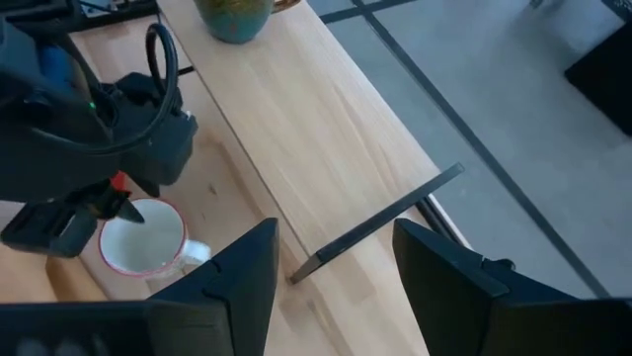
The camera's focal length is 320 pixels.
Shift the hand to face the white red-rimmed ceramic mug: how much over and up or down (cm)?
Translate 19.5 centimetres to the left and 13.9 centimetres down.
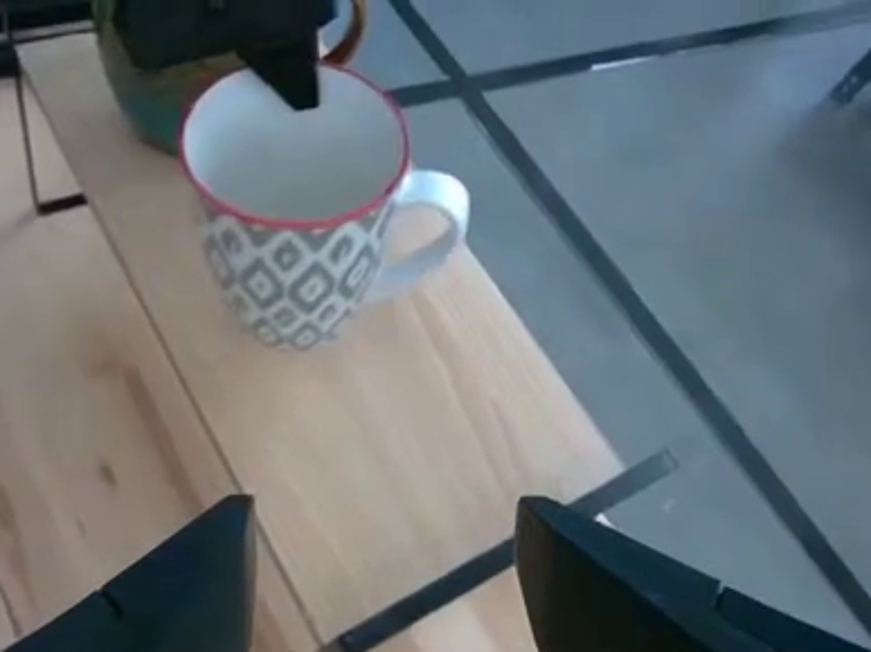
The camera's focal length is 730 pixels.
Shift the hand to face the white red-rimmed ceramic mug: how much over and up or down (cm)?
Translate 2.4 centimetres to the left and 3.8 centimetres up.
